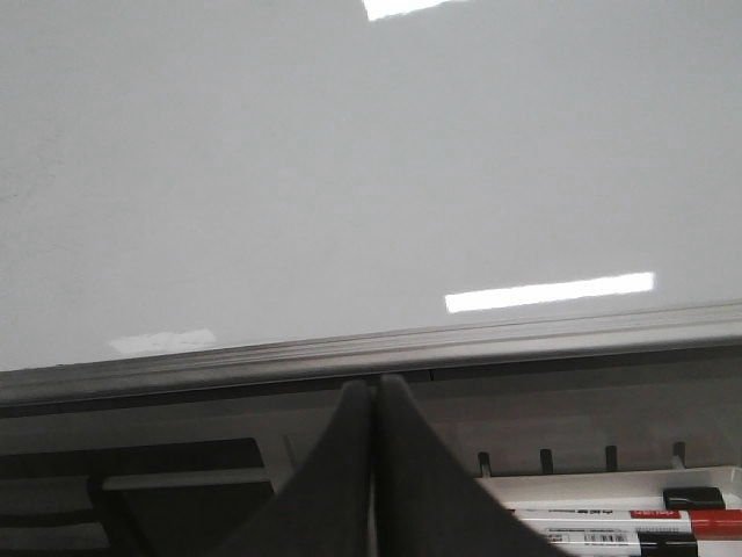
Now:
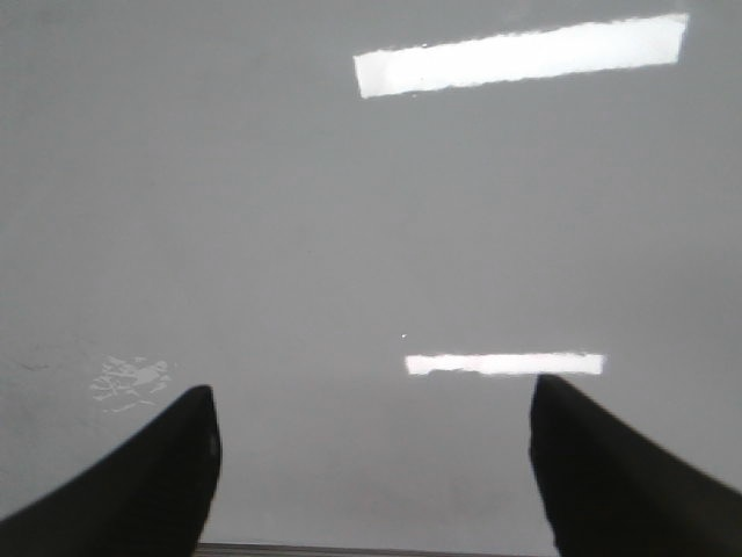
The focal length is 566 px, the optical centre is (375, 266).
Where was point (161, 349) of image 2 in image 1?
[131, 157]
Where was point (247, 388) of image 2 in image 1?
[228, 184]
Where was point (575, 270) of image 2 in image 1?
out of view
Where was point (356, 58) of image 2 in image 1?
out of view
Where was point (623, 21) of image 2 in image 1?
out of view
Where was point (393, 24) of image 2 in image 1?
out of view
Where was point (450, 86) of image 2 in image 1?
out of view
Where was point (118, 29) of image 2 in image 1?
out of view
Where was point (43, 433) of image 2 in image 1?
[19, 264]
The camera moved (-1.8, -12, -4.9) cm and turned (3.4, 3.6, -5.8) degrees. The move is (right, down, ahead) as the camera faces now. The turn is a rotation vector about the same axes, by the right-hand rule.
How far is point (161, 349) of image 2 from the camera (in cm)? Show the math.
Same point in image 1: (131, 157)
Lens distortion: small
Without the rotation = (131, 157) rotated by (-3.4, -3.6, 5.8) degrees = (102, 163)
Shift in y = 163 - 349 = -186 px
Pixels from centre = 163 - 266 = -103 px
Depth = (focal length * move down - pixels from centre * move ahead) / shift = (566 * (-12) - (-103) * (-4.9)) / (-186) = (-6792 - 504.7) / (-186) = -7296.7 / (-186) = 39.2 cm
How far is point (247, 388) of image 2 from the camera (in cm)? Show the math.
Same point in image 1: (228, 184)
Lens distortion: small
Without the rotation = (228, 184) rotated by (-3.4, -3.6, 5.8) degrees = (198, 200)
Shift in y = 200 - 388 = -188 px
Pixels from centre = 200 - 266 = -66 px
Depth = (focal length * move down - pixels from centre * move ahead) / shift = (566 * (-12) - (-66) * (-4.9)) / (-188) = (-6792 - 323.4) / (-188) = -7115.4 / (-188) = 37.8 cm
